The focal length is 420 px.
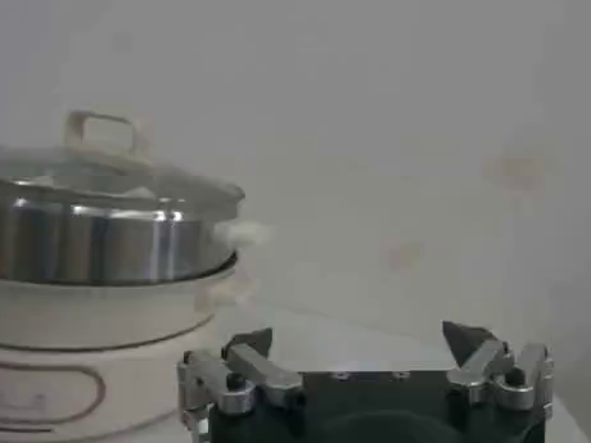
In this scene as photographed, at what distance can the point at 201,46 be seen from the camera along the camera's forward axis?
736 millimetres

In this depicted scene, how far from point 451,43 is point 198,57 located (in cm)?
41.9

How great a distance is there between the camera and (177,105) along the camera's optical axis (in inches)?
29.96

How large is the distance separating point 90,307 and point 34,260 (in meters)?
0.054

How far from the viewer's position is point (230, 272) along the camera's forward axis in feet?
1.455

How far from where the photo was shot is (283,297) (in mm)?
756

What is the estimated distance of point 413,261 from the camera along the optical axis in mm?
695

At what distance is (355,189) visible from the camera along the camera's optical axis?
0.704m

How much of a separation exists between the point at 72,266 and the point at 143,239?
0.175 ft

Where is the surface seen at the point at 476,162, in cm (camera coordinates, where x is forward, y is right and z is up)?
(65.1, 29.2, 9.5)

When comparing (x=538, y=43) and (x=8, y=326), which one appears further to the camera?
(x=538, y=43)

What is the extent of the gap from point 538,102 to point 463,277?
0.997ft

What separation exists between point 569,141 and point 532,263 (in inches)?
7.96

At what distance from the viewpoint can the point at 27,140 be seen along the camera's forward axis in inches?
32.53

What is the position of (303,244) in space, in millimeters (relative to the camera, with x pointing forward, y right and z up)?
(736, 16, -41)

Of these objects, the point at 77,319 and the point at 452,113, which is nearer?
the point at 77,319

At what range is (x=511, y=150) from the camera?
63.6 cm

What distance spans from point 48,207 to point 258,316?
1.420 ft

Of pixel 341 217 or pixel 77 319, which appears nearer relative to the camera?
pixel 77 319

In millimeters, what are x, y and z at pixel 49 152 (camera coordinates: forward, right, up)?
(426, -233, 66)

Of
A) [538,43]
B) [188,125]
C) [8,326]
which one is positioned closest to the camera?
[8,326]

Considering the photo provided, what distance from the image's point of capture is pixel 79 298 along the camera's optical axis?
343 mm

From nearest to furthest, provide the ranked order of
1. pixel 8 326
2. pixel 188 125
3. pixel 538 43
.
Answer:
pixel 8 326, pixel 538 43, pixel 188 125
